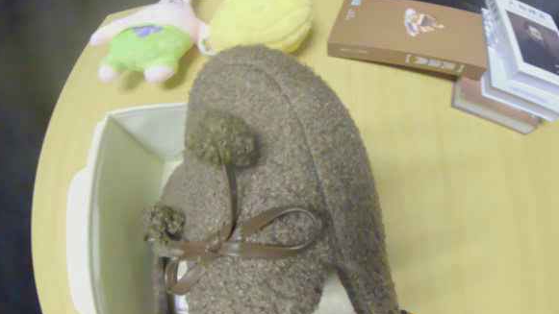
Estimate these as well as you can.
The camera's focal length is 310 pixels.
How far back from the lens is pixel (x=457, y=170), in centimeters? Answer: 42.5
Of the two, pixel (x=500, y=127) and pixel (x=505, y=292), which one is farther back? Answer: pixel (x=500, y=127)
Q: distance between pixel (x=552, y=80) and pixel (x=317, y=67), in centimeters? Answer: 40.5
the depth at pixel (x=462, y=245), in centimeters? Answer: 37.6
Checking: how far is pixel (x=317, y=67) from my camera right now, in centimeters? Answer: 51.4
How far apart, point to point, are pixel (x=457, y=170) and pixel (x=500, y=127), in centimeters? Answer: 14.8
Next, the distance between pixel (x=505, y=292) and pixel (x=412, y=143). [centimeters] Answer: 30.8
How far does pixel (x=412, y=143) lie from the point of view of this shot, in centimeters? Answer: 44.7
